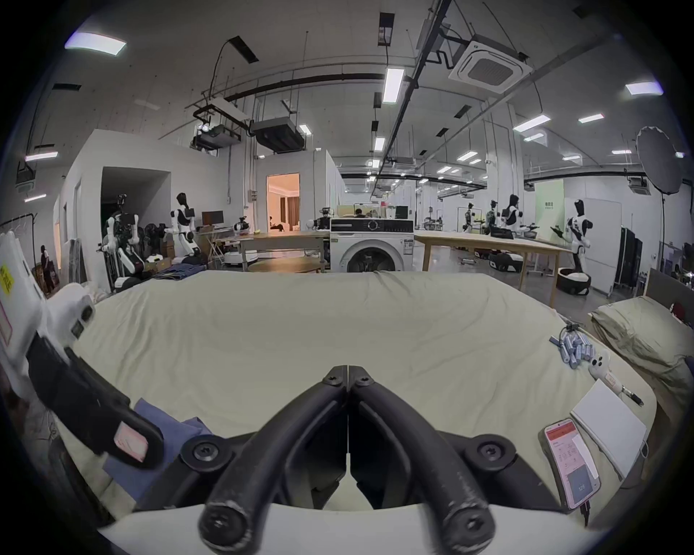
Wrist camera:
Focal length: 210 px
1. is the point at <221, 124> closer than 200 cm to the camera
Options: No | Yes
No
